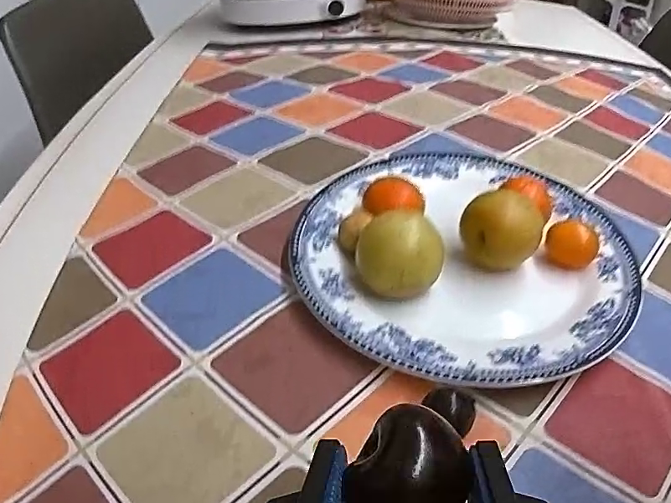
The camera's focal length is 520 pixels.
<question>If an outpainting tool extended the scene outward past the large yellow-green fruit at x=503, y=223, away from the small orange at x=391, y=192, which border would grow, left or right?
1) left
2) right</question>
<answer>2</answer>
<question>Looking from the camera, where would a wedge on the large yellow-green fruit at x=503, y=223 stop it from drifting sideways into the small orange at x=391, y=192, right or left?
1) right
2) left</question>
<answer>2</answer>
